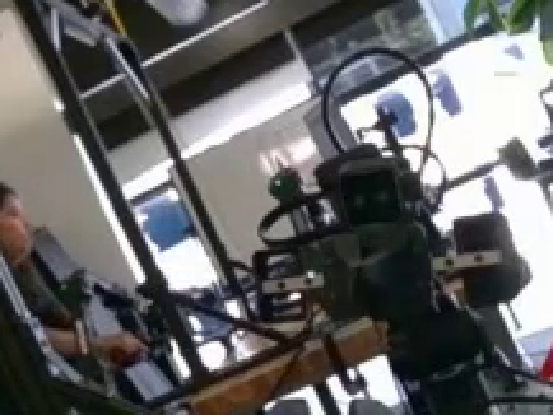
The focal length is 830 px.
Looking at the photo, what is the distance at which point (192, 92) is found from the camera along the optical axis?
494.4cm

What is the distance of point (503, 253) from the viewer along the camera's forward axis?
2.159ft

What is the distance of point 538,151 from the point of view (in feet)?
14.188

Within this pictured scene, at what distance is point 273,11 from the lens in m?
4.915

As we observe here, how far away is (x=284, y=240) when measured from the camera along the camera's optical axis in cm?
63.0

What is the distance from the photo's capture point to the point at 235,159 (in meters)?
4.673

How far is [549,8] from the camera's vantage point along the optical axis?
0.652 m

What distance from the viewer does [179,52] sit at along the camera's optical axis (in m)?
4.961

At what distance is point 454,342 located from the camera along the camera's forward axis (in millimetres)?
737

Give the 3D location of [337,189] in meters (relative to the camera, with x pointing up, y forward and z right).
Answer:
(0.012, 0.657, 0.048)
